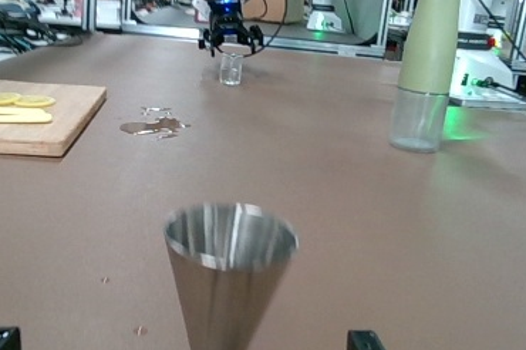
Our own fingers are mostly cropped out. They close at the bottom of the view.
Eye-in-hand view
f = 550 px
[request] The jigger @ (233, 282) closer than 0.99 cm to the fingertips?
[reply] No.
